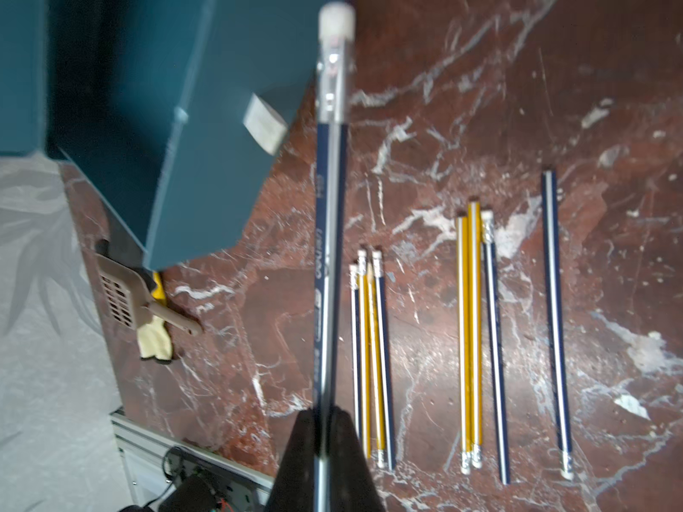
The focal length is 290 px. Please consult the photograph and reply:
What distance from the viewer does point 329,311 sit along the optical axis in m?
0.079

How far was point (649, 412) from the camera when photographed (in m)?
0.183

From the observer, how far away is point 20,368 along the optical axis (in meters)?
0.464

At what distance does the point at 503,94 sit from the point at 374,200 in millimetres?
102

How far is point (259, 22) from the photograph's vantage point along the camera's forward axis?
4.53 inches

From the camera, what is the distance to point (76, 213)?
0.479 m

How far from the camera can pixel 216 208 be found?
0.533ft

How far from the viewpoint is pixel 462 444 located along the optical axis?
9.18 inches

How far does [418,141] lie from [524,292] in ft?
0.394

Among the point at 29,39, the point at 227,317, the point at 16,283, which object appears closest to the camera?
the point at 29,39

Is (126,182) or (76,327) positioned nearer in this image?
(126,182)

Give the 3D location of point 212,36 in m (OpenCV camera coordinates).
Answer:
(-0.047, -0.075, 0.102)

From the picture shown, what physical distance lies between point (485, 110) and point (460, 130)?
0.017 m

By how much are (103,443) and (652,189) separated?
865mm

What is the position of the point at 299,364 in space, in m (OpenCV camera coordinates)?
(-0.045, 0.107, 0.303)

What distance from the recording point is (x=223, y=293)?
337 mm

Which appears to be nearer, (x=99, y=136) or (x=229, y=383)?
(x=99, y=136)

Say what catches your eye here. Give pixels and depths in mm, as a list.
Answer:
- dark blue pencil (328, 221): 71 mm
